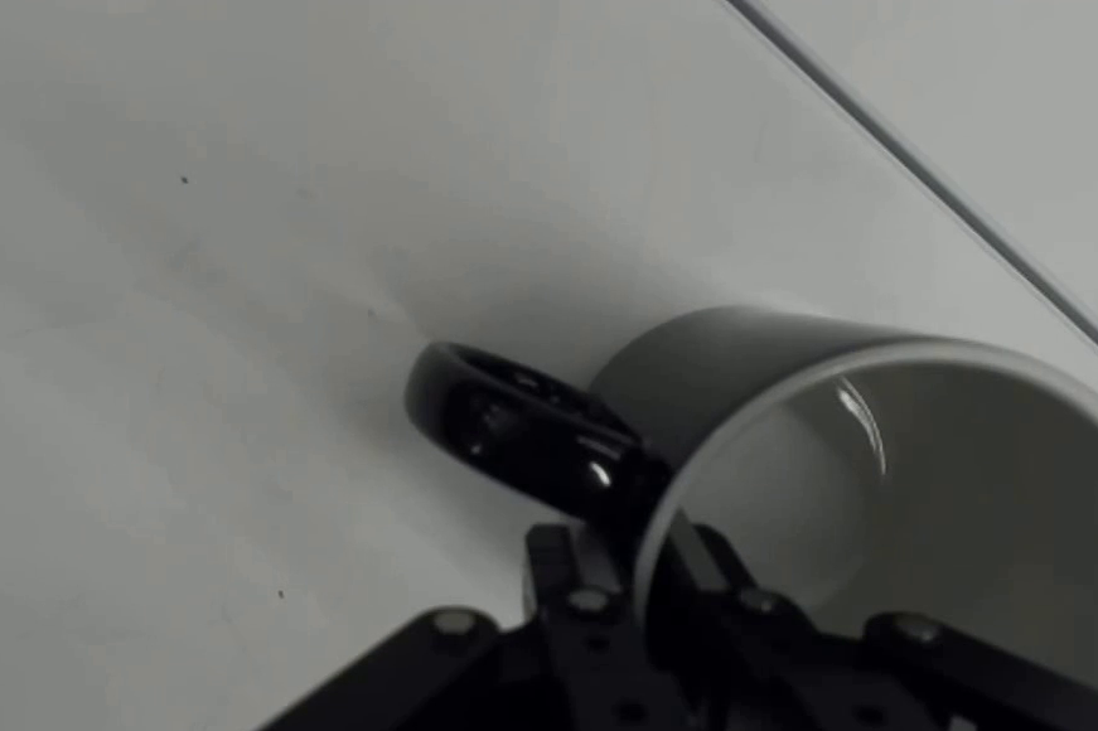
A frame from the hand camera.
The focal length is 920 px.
To push the cup at (922, 480) off the farther of the photo's left and right edges, which side of it do I poke, left or right? Format: JSON
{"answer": "right"}

To push the cup at (922, 480) closer to the glossy black handle at (507, 417), which way in the camera image should the gripper shove it, right or left? Format: JSON
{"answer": "left"}

